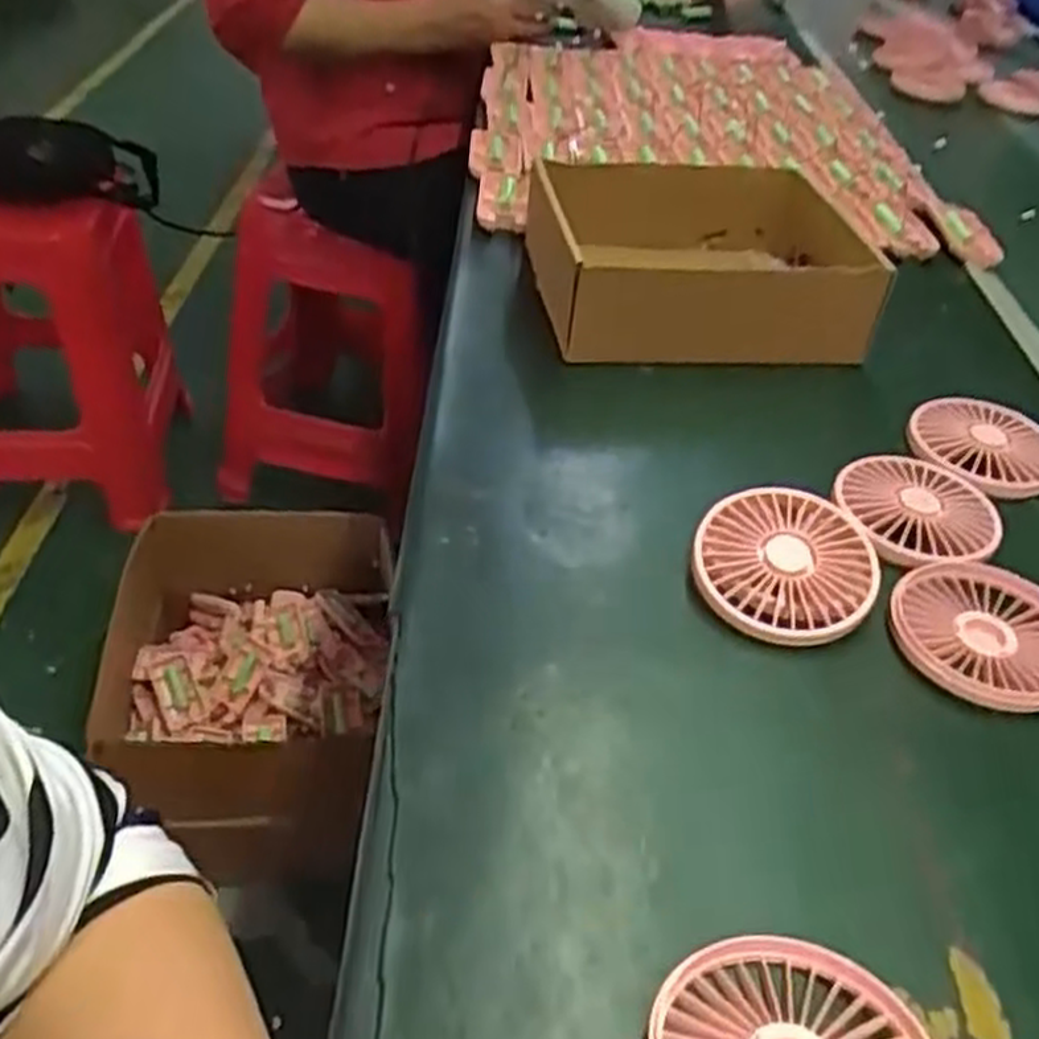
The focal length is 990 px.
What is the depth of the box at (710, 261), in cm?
70.9
